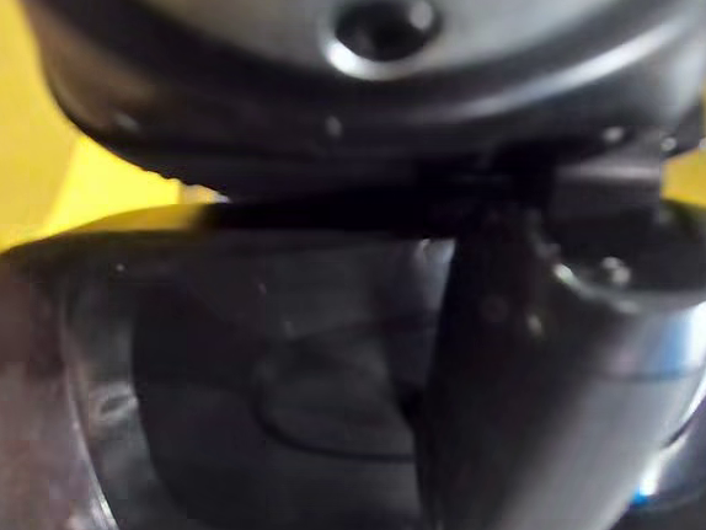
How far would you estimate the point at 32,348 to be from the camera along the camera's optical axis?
0.089m

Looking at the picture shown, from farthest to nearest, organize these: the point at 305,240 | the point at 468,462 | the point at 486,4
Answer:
the point at 305,240
the point at 468,462
the point at 486,4

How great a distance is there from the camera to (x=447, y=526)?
0.214ft

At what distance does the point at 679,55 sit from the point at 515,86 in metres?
0.018

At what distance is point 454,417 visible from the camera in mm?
60

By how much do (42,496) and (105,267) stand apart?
6.0 cm

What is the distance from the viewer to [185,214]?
85 millimetres

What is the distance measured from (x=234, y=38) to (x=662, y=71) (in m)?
0.049

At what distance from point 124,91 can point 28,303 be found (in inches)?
2.63

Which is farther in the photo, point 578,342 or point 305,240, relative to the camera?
point 305,240

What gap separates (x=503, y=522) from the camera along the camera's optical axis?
0.183 ft

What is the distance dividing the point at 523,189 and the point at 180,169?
0.057 metres

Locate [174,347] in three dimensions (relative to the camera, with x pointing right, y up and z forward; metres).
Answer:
(-0.047, -0.022, 0.096)

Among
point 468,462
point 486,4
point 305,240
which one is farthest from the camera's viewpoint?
point 305,240

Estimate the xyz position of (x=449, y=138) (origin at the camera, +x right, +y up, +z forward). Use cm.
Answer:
(1.3, 1.7, 5.0)

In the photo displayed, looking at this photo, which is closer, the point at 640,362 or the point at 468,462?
the point at 640,362

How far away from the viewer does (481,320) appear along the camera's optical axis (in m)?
0.053

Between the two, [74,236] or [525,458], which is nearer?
[525,458]

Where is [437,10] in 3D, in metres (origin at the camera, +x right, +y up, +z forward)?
(0.009, 0.026, 0.038)

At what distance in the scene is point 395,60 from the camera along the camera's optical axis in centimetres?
4.4

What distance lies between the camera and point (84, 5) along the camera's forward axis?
42 millimetres

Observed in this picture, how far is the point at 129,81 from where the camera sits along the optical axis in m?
0.048

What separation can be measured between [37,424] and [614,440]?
4.76 inches
